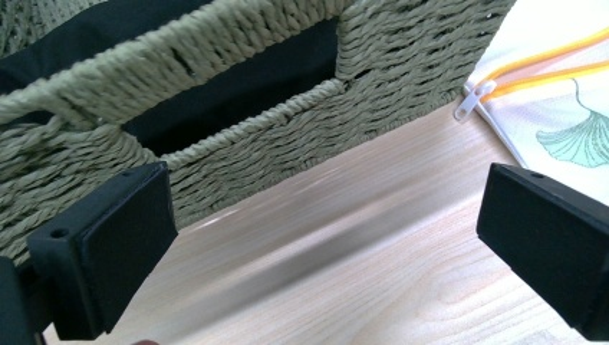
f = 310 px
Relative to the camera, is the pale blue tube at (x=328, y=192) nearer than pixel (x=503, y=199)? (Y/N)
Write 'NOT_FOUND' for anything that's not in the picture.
NOT_FOUND
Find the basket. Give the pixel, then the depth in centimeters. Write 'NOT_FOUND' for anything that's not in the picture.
(x=374, y=65), 13 centimetres
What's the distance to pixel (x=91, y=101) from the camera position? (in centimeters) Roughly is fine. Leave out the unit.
9
